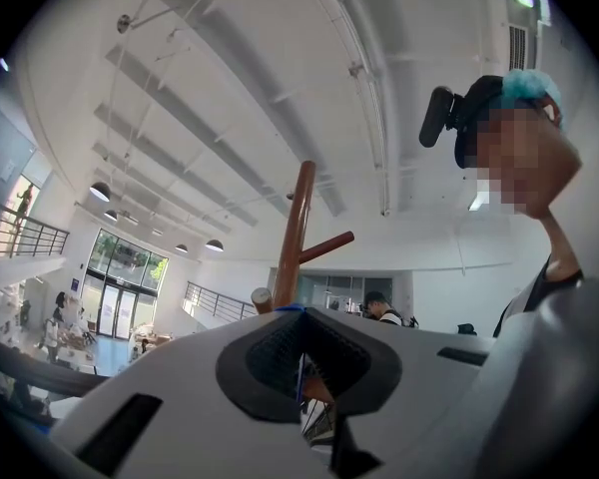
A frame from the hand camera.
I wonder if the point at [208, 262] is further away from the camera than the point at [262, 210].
Yes.
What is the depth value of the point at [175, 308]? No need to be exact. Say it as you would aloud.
Four hundred eighty-four centimetres.
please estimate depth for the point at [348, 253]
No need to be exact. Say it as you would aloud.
Three hundred forty-three centimetres.
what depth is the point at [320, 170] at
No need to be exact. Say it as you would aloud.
Two hundred seventy-five centimetres.
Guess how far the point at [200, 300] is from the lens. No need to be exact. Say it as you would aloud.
Five hundred seventeen centimetres.
